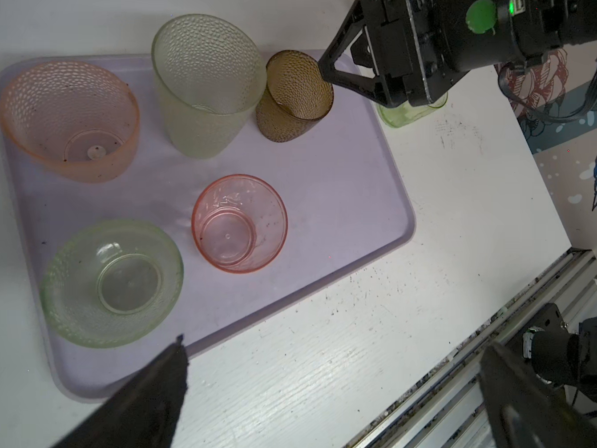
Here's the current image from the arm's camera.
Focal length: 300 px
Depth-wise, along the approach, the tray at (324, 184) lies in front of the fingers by 10.6 in.
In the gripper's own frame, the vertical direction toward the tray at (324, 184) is down.
